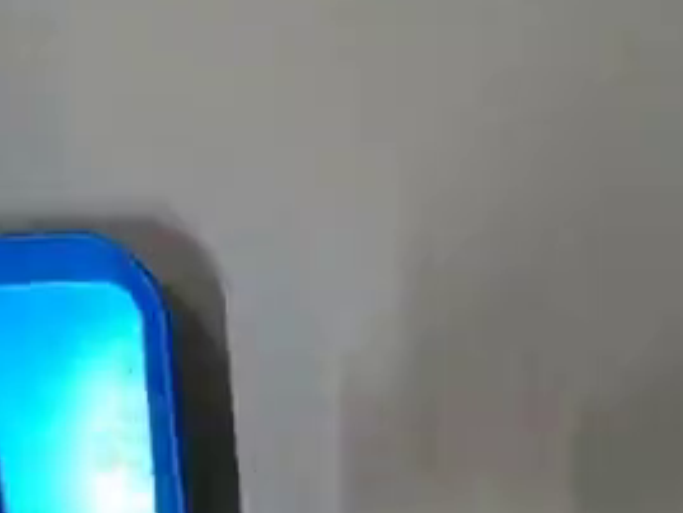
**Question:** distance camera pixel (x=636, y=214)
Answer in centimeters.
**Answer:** 17.9 cm.

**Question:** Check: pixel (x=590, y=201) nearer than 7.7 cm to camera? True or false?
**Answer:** False.

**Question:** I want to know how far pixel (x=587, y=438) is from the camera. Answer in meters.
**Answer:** 0.183 m.

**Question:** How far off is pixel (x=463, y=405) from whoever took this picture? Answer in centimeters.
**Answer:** 18.9 cm.

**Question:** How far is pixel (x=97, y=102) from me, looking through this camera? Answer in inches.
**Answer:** 8.1 in.

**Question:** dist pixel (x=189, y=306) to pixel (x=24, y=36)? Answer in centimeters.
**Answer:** 6.8 cm.

